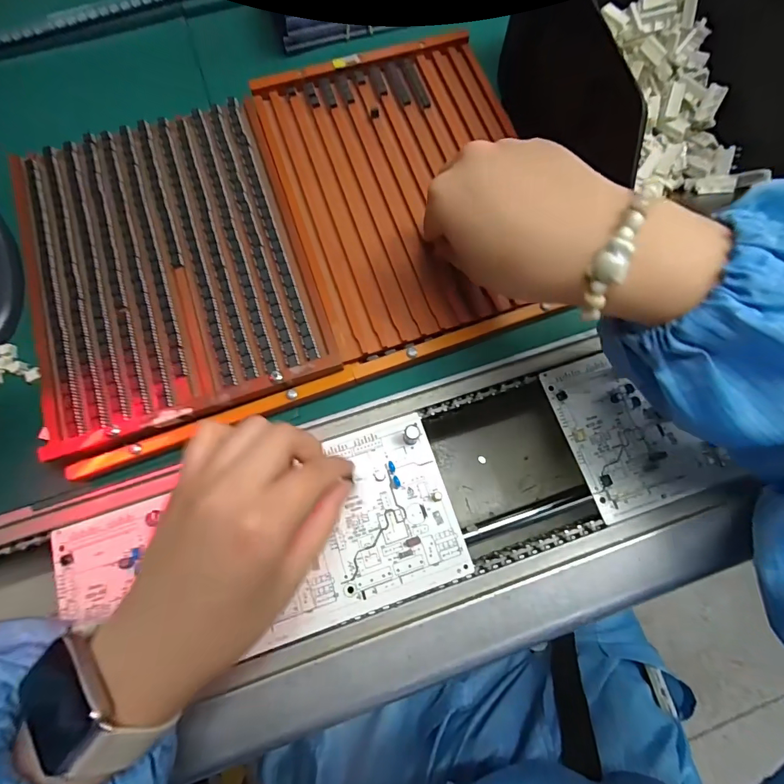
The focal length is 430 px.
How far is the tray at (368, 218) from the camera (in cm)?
31.3
